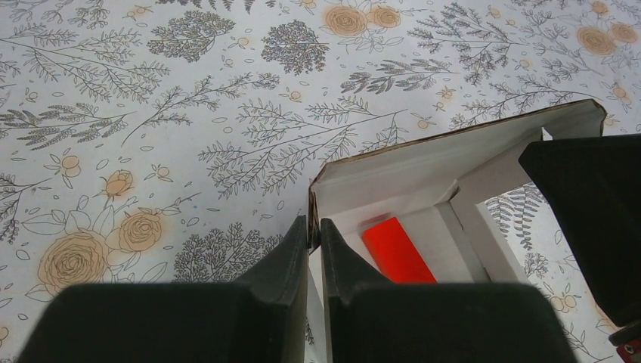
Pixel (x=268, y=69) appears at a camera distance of 27cm.
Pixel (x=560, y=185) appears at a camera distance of 14cm.
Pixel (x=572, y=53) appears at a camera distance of 32cm.
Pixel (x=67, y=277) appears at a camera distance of 20cm.
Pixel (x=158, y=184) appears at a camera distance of 23cm.
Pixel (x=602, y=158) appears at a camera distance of 12cm.
